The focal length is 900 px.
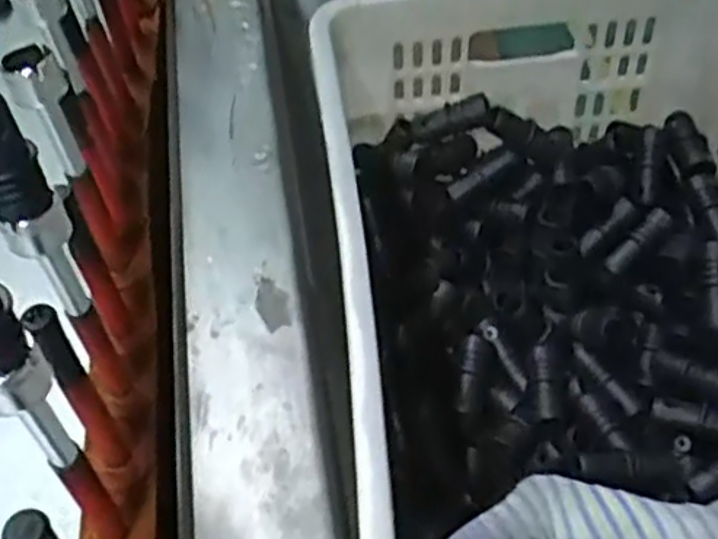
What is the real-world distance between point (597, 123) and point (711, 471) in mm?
381

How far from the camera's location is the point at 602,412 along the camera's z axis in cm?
72.9

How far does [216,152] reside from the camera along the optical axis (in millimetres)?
821

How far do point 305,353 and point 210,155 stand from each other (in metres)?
0.260

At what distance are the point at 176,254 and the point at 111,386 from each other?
161mm

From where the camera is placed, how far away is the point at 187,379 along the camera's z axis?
0.638m

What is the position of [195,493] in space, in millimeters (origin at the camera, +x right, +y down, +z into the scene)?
(-105, 144, 583)

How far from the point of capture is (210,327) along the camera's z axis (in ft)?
2.202

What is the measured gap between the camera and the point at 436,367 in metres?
0.753

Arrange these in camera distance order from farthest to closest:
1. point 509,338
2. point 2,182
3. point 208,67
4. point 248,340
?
point 208,67 > point 509,338 > point 248,340 > point 2,182

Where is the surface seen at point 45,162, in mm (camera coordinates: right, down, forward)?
(-209, -71, 598)

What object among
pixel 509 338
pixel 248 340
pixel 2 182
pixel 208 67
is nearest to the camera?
pixel 2 182

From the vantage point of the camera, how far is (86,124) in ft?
2.215

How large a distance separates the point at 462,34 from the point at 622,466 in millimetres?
393

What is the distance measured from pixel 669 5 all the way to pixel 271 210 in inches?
15.30

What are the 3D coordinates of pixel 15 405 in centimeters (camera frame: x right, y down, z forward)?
(-15.6, 6.2, 40.9)

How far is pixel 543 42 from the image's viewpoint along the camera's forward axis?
81.3 cm

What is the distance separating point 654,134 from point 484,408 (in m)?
0.328

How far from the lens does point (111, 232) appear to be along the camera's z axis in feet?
2.212

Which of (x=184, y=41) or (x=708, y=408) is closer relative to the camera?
(x=708, y=408)

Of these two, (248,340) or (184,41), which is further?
(184,41)

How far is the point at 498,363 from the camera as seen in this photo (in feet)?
2.543

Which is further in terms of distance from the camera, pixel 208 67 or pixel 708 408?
pixel 208 67
